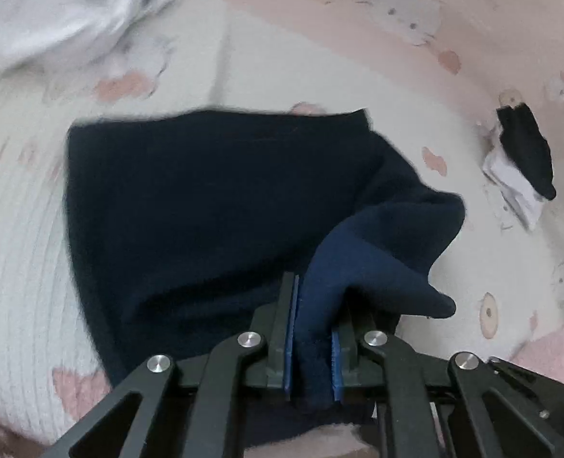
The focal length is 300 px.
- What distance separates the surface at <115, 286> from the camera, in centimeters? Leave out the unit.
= 15.9
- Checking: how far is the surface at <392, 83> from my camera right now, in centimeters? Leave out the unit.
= 36.6
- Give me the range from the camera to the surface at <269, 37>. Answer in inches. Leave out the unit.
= 11.4
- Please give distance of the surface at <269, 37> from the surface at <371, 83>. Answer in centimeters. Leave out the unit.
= 14.7
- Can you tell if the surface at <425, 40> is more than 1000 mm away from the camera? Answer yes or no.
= no
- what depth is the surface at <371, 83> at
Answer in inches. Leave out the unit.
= 13.5
